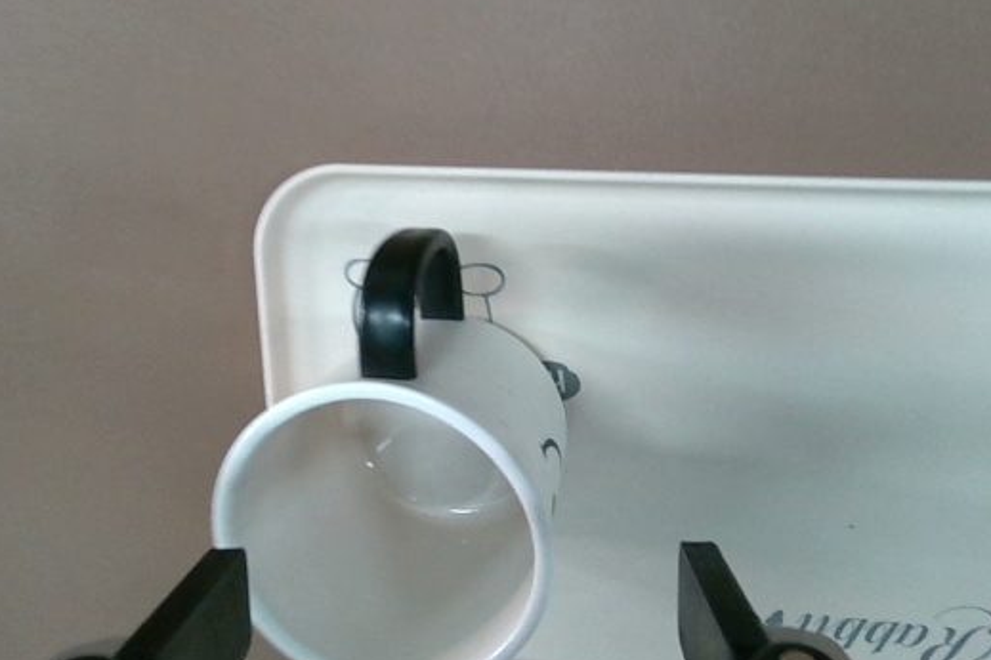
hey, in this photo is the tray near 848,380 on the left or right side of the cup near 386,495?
Right.
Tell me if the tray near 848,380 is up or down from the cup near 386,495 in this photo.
Up.
